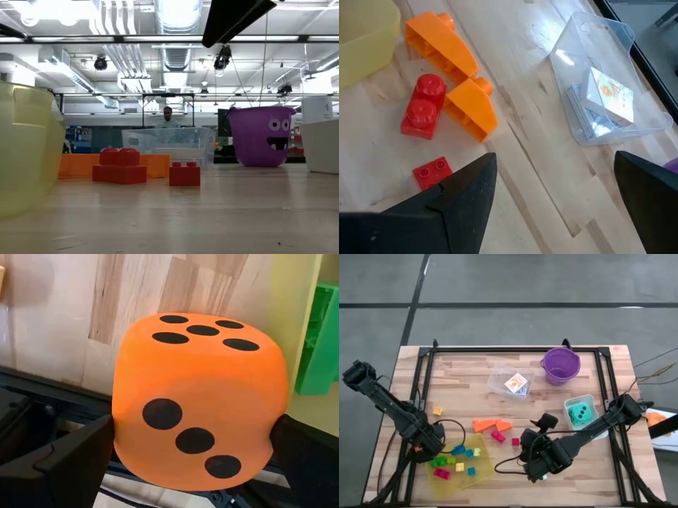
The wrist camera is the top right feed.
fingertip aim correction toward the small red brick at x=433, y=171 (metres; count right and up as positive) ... [-0.113, -0.064]
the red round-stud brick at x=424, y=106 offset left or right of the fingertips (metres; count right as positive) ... -0.123
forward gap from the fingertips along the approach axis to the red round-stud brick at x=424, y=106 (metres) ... 0.121
